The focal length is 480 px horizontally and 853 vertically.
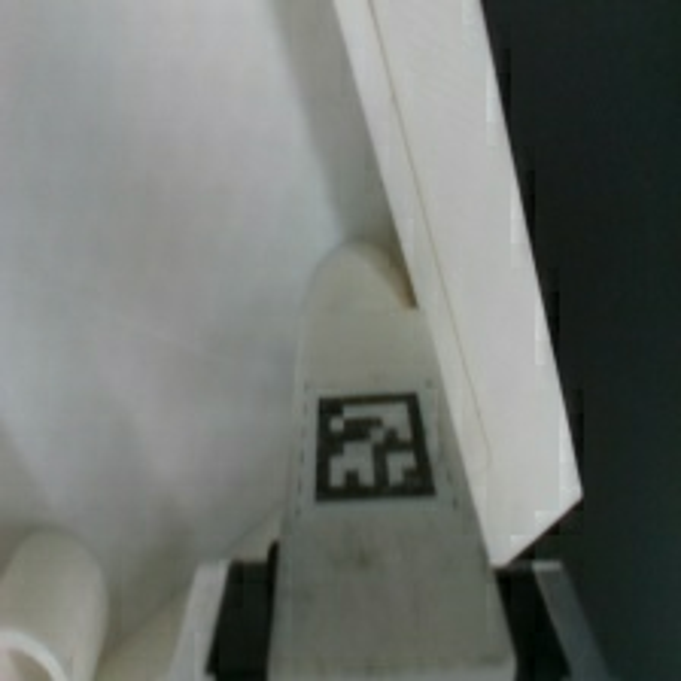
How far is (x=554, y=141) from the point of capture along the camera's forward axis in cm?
14.0

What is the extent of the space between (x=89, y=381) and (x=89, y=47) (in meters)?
0.06

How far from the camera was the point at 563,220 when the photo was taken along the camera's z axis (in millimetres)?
145

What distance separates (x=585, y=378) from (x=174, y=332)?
0.13 m

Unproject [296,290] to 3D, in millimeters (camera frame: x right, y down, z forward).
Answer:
(-15, -8, 144)

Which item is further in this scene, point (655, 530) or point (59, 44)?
point (655, 530)

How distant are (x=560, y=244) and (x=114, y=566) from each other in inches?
6.17

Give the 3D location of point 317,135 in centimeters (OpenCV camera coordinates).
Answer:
(-0.8, -3.1, 13.4)

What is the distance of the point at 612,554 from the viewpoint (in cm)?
17.6

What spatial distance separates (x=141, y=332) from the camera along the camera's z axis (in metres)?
0.14

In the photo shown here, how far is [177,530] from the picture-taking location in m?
0.16

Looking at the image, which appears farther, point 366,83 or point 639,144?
point 639,144

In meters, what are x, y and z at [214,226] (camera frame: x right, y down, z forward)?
(-0.038, -0.018, 0.139)

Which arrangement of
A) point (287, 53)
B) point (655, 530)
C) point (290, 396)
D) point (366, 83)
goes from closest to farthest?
point (366, 83)
point (287, 53)
point (290, 396)
point (655, 530)

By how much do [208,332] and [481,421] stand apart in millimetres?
81

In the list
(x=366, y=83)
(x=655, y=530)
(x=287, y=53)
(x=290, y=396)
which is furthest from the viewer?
(x=655, y=530)

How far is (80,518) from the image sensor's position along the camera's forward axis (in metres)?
0.16

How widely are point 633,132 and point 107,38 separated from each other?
0.482ft

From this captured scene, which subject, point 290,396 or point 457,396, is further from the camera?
point 290,396

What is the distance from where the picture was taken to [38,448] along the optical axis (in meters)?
0.15

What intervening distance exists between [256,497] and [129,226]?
62 millimetres

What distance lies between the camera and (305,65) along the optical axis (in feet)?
0.42

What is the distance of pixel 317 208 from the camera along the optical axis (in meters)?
0.14
